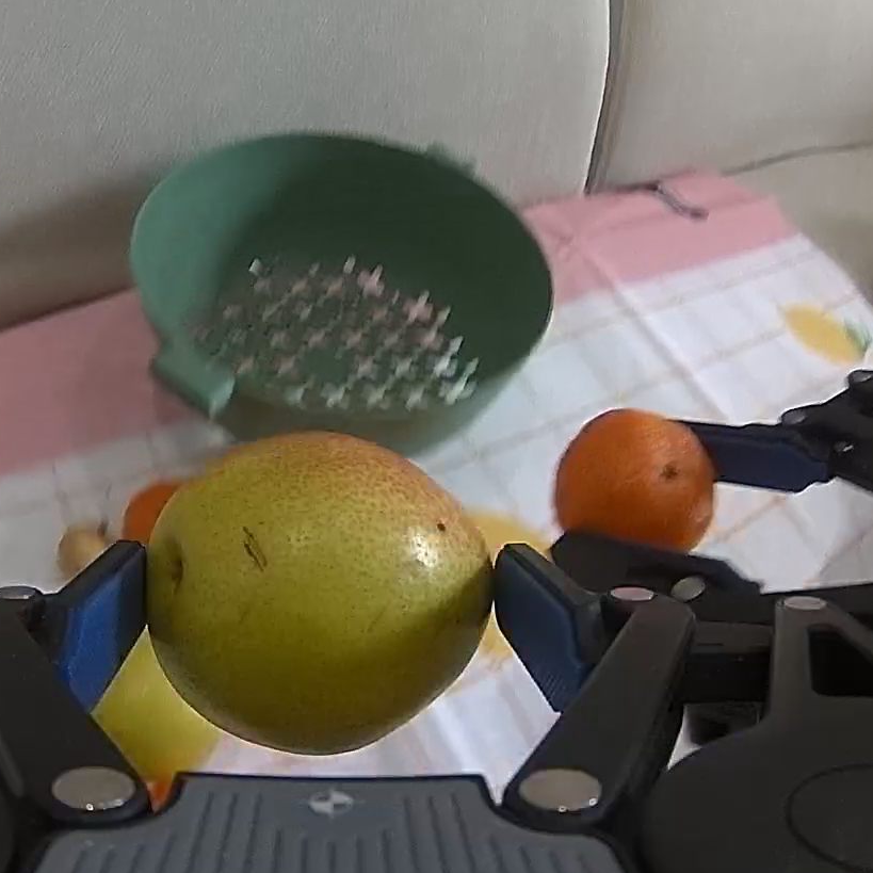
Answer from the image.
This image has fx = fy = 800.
The width of the pear @ (x=320, y=589) is 6.0cm.
The depth of the pear @ (x=320, y=589) is 11.9cm.
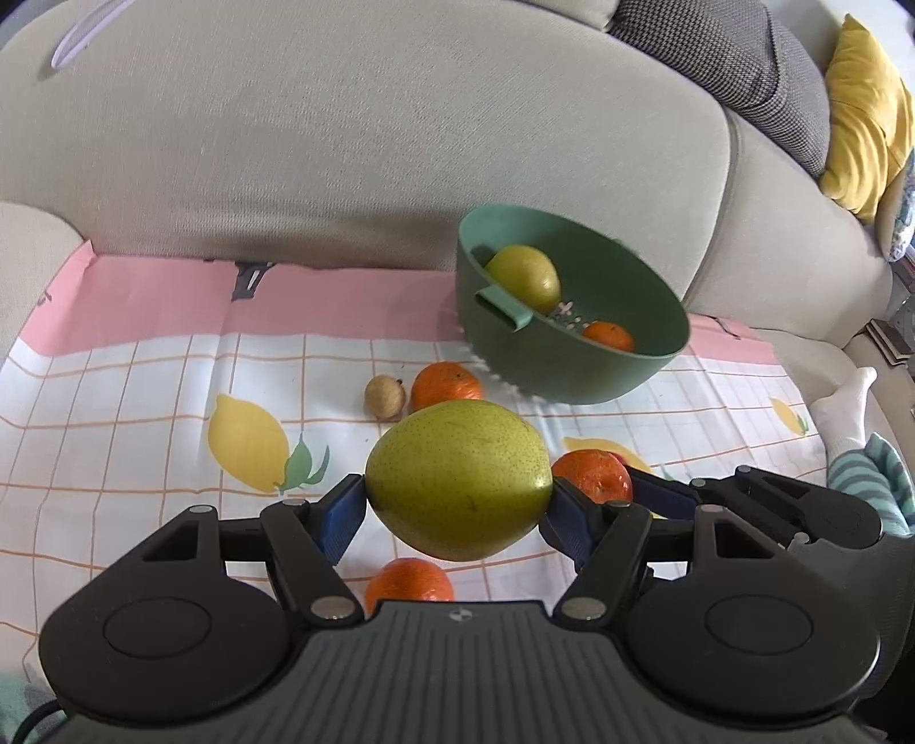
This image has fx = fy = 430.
The width of the big green pear @ (x=458, y=478) is 5.7cm.
The depth of the lemon-print cloth @ (x=143, y=372) is 23.5cm.
